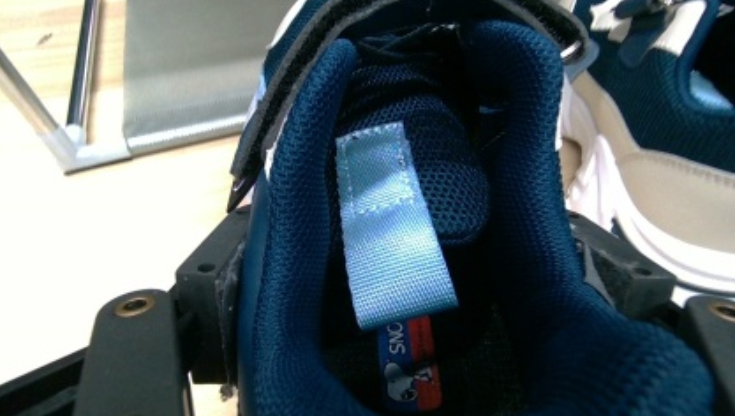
<question>Work out which of point x=439, y=207 and point x=610, y=173 is closer to the camera.</question>
<answer>point x=439, y=207</answer>
<question>Report the depth value at point x=712, y=185. Roughly is fine.</question>
<answer>approximately 134 mm</answer>
<question>How long would a straight line from point x=718, y=126 to point x=693, y=235 be? Roughly is fine.</question>
<answer>approximately 42 mm</answer>
<question>Who's farther from the camera here, point x=718, y=126 or point x=237, y=235?</question>
<answer>point x=718, y=126</answer>
<question>Relative to the camera, is point x=543, y=59 nearer than point x=693, y=235?</question>
<answer>yes</answer>
<question>How far is point x=712, y=185 from point x=439, y=207? Roughly is fine.</question>
<answer>approximately 123 mm</answer>
